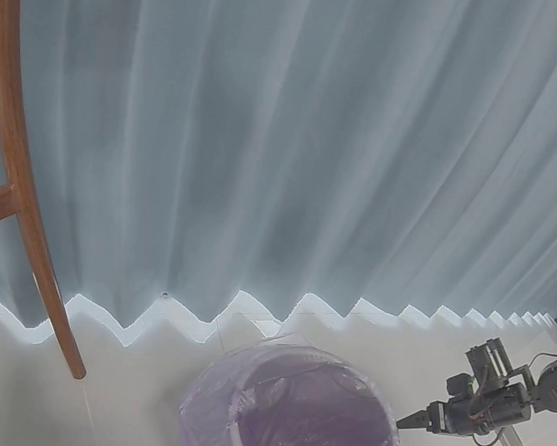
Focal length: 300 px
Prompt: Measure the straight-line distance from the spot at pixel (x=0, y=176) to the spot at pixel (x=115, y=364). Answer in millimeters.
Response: 397 millimeters.

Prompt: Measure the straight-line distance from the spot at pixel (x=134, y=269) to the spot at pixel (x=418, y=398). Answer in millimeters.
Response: 758 millimeters.

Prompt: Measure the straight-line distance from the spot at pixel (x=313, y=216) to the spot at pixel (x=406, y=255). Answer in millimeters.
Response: 345 millimeters.

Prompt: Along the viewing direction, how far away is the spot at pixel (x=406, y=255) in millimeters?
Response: 792 millimeters.

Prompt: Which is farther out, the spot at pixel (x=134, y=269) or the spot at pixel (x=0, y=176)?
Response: The spot at pixel (x=134, y=269).

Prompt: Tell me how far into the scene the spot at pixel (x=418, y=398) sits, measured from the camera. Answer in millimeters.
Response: 670 millimeters.

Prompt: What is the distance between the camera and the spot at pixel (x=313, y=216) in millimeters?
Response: 605 millimeters.

